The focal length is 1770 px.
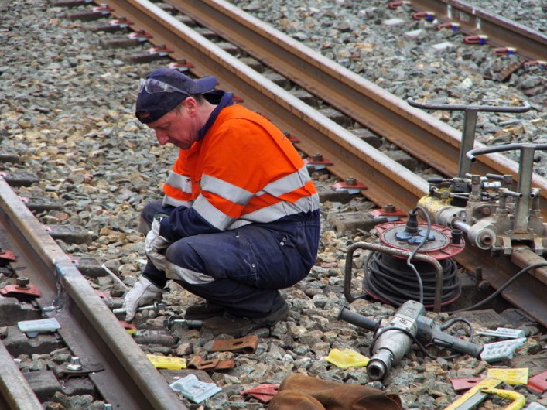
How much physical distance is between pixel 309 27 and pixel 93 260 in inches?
332

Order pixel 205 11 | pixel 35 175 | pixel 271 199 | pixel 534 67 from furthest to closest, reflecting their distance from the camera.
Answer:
pixel 205 11 → pixel 534 67 → pixel 35 175 → pixel 271 199

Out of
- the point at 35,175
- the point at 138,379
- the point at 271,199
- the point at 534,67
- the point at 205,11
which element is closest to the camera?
the point at 138,379

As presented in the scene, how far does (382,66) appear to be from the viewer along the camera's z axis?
52.0 feet

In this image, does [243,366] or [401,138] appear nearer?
[243,366]

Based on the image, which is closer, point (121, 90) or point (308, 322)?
point (308, 322)

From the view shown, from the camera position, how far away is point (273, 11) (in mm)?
19031

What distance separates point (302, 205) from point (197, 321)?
0.80 m

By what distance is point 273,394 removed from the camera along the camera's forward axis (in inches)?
292

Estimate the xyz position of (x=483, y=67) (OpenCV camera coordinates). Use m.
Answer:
(1.92, -1.25, 16.16)

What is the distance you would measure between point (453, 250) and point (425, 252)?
0.55 ft

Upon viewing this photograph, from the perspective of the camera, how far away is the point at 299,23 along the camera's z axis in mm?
18204

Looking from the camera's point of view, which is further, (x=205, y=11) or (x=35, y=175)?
(x=205, y=11)

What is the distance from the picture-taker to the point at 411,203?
11573 mm

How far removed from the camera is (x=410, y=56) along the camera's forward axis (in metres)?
16.5

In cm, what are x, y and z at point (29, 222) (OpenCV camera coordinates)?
(-141, 10, 1017)

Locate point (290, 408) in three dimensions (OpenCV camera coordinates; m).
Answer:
(0.07, 0.78, 6.76)

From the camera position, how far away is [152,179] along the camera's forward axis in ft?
41.0

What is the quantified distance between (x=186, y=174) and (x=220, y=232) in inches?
26.3

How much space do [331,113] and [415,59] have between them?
1.99m

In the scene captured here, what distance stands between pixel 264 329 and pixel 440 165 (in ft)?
13.2

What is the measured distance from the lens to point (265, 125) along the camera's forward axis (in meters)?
8.44

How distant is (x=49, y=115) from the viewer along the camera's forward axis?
48.1 ft
